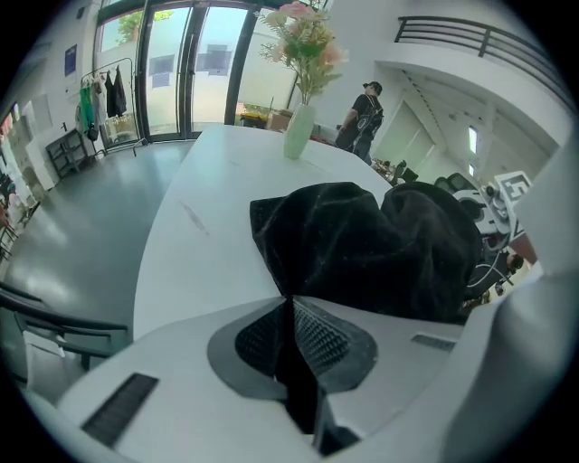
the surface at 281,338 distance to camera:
3.6in
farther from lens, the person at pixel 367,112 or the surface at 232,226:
The person at pixel 367,112
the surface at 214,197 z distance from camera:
6.5in
